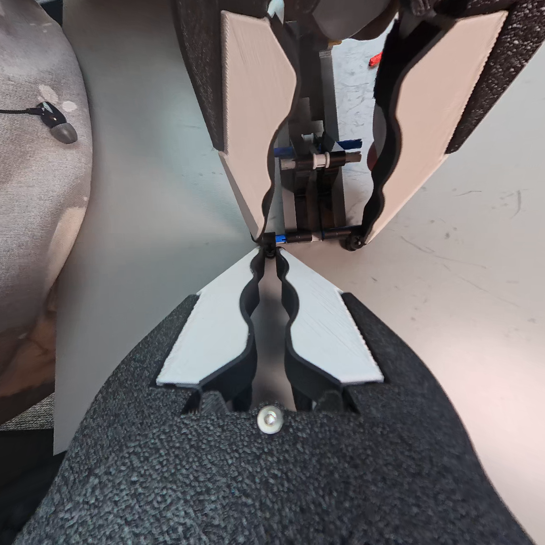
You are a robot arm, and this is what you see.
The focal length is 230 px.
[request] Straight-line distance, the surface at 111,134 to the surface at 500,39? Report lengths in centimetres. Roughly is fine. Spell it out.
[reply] Twenty-two centimetres.
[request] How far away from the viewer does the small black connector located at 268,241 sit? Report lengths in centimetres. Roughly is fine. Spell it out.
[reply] Fourteen centimetres.
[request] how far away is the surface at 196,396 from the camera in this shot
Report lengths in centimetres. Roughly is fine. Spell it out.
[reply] Six centimetres.
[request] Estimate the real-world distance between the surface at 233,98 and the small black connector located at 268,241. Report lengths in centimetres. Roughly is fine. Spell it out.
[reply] Eight centimetres.
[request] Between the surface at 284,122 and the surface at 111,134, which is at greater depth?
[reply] The surface at 111,134.
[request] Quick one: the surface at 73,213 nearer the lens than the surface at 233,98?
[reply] No.
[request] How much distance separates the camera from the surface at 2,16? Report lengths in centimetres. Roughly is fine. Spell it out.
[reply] Fourteen centimetres.
